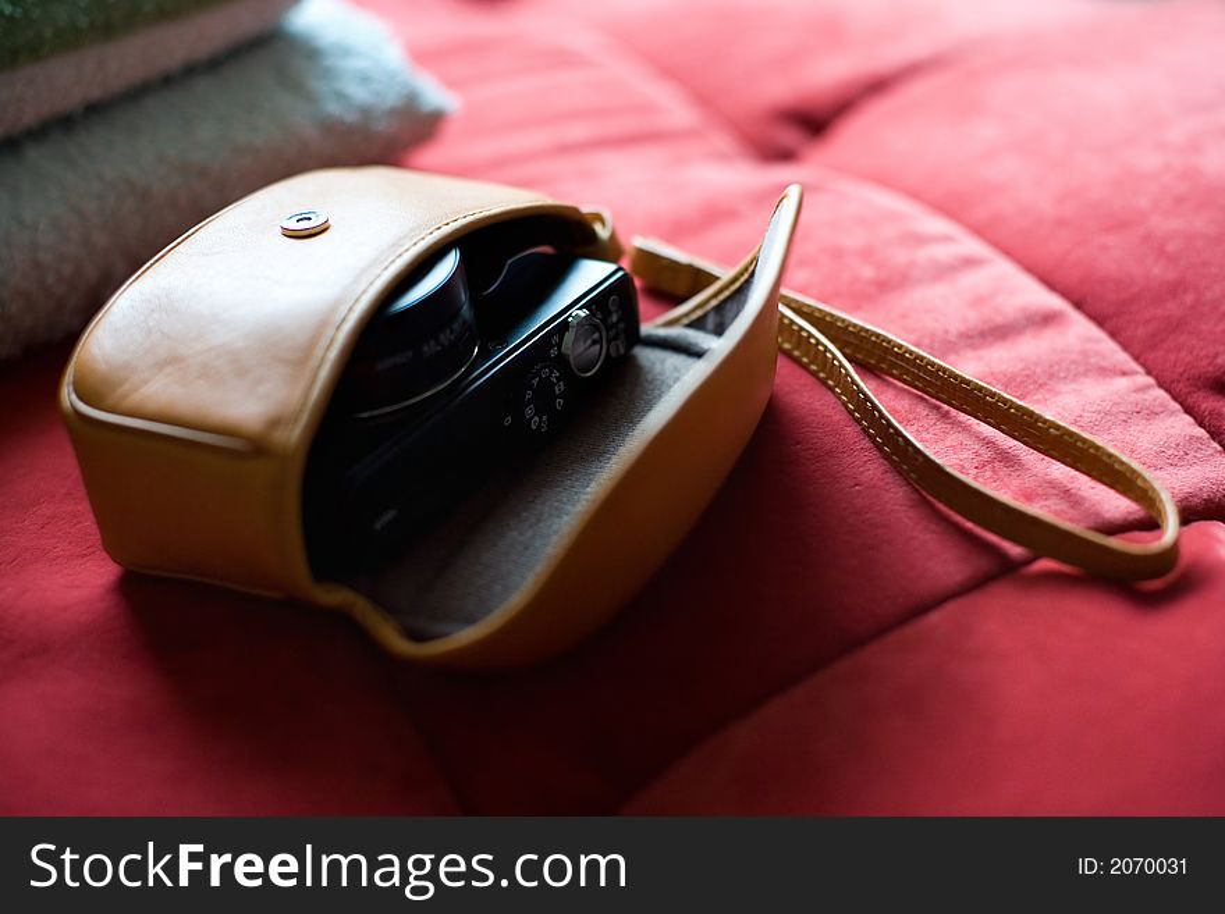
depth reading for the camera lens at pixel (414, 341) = 381 mm
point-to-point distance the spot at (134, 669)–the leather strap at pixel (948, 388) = 208 mm
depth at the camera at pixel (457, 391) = 393 mm
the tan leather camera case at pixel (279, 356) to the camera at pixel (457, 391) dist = 44 mm
